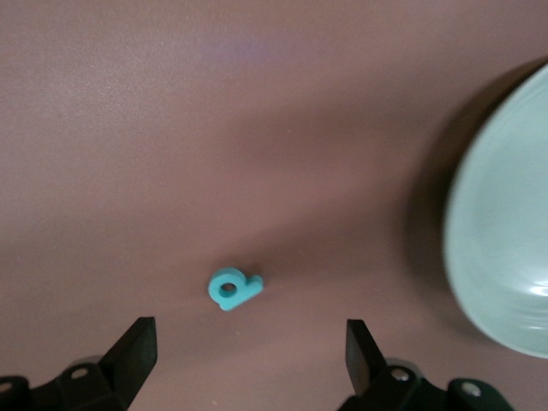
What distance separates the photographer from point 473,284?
0.204 m

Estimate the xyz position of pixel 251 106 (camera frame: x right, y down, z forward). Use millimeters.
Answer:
(-14, -55, 182)

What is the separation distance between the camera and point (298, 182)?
0.196 meters

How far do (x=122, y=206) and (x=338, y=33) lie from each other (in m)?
0.156

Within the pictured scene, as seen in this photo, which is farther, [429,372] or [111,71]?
[429,372]

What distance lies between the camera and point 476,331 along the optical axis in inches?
9.19

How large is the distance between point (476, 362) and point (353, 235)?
14.4 centimetres

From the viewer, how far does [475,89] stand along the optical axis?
181mm

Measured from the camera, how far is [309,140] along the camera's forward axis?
0.189 meters

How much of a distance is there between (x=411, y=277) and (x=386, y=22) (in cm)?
15.4

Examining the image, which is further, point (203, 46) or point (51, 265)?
point (51, 265)

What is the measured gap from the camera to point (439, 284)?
0.722ft

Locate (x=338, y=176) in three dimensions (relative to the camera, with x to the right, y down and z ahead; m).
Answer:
(0.037, -0.018, 0.196)

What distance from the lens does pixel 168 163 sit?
0.191 meters

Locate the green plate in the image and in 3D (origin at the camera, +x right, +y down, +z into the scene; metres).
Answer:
(505,257), at (0.147, 0.032, 0.210)

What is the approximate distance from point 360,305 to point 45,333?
217 millimetres

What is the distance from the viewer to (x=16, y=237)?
0.204 meters
